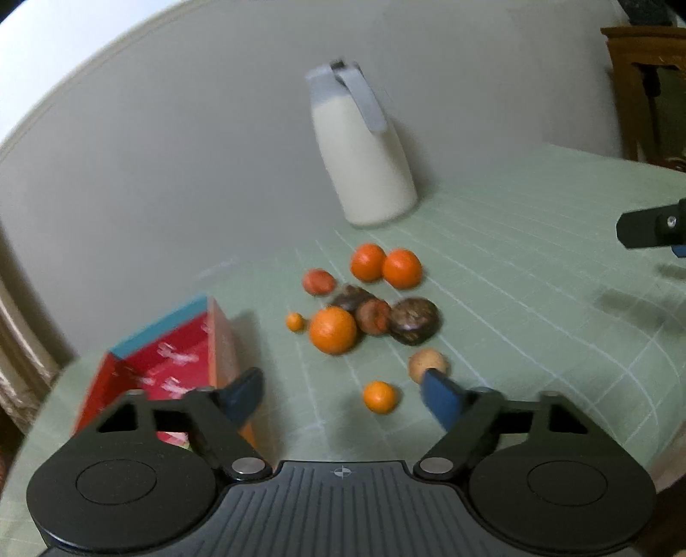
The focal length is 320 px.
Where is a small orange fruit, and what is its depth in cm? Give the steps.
Pixel: (332, 325)
Edges: (310, 323), (356, 338)
Size in pixels = √((356 − 310)² + (338 − 323)²) = 48 px
Physical size ≈ 4.0 cm
Distance = focal length × physical size ÷ size in pixels = 320 × 4.0 ÷ 48 = 26.7 cm
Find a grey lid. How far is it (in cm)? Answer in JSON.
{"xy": [332, 80], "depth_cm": 38.2}
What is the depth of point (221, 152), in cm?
50.3
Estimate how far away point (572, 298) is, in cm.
21.2
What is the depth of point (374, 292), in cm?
33.5
